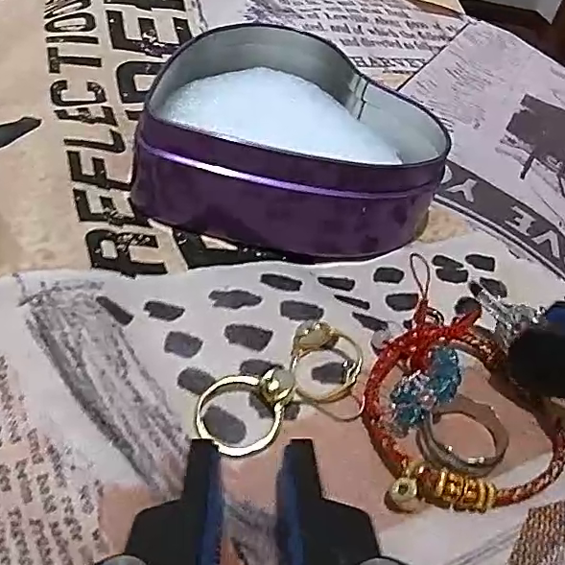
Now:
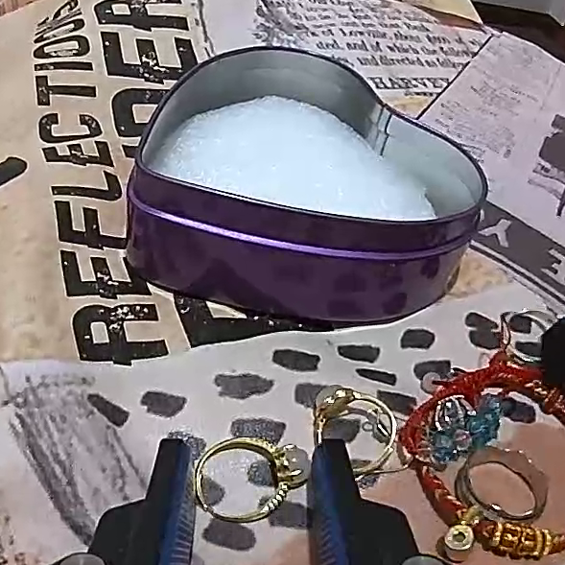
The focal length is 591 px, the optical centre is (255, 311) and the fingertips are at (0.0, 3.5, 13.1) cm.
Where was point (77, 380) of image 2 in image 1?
[87, 284]
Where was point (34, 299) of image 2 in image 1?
[48, 223]
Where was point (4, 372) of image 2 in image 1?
[21, 279]
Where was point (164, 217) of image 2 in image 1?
[167, 157]
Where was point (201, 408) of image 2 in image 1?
[198, 315]
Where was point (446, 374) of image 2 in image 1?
[414, 309]
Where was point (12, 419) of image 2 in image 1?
[28, 316]
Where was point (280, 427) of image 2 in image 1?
[267, 334]
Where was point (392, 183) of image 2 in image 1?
[368, 142]
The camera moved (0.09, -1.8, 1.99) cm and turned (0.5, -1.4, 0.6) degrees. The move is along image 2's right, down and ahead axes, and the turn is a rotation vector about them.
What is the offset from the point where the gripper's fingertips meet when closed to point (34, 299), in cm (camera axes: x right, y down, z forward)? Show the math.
Same point in image 1: (48, 223)
Lens distortion: noticeable, but triangulation still works here
Corrected for the turn = (48, 223) rotated by (-0.5, 1.4, -0.6) degrees = (63, 231)
Shift in y = 231 − 299 = -68 px
Pixels from centre = 231 − 311 = -80 px
Depth = (focal length × move down − pixels from centre × move ahead) ÷ shift = (591 × (-1.8) − (-80) × 1.99) ÷ (-68) = (-1063.8 − (-159.2)) ÷ (-68) = -904.6 ÷ (-68) = 13.3 cm
Right of the camera ≈ -5.2 cm
Down from the camera ≈ -0.3 cm
From the fingertips = (right, down, depth) − fingertips = (-5.2, -0.3, 13.3) − (0.0, 3.5, 13.1) = (-5.2, -3.8, 0.2) cm
Would closing now pinch that exact spot? no
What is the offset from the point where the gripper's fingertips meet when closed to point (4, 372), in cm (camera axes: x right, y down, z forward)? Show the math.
Same point in image 1: (21, 279)
Lens distortion: noticeable, but triangulation still works here
Corrected for the turn = (21, 279) rotated by (-0.5, 1.4, -0.6) degrees = (37, 287)
Shift in y = 287 − 372 = -85 px
Pixels from centre = 287 − 311 = -24 px
Depth = (focal length × move down − pixels from centre × move ahead) ÷ shift = (591 × (-1.8) − (-24) × 1.99) ÷ (-85) = (-1063.8 − (-47.76)) ÷ (-85) = -1016.04 ÷ (-85) = 12.0 cm
Right of the camera ≈ -5.4 cm
Down from the camera ≈ 1.3 cm
From the fingertips = (right, down, depth) − fingertips = (-5.4, 1.3, 12.0) − (0.0, 3.5, 13.1) = (-5.4, -2.2, -1.1) cm
Would closing now pinch that exact spot? no
